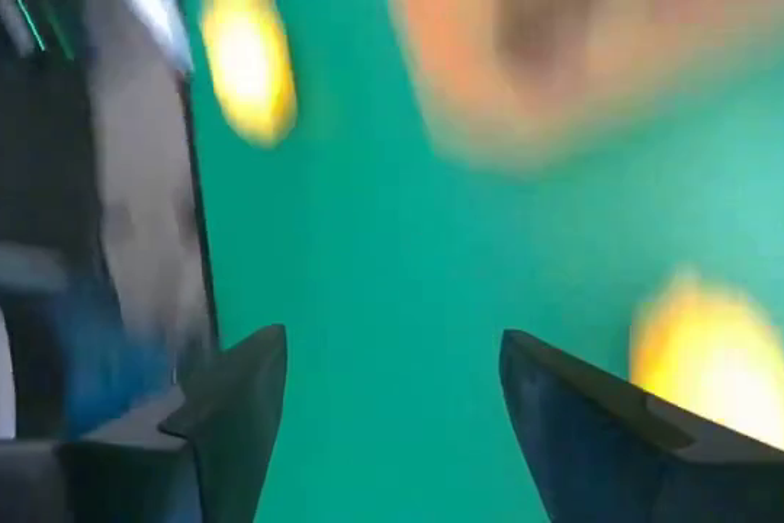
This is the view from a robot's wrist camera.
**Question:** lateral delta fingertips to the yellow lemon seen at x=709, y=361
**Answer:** 111 mm to the right or so.

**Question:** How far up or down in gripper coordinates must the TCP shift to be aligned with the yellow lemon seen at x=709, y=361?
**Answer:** Shift 32 mm down.

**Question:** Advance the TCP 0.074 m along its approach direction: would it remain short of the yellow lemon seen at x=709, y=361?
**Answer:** no

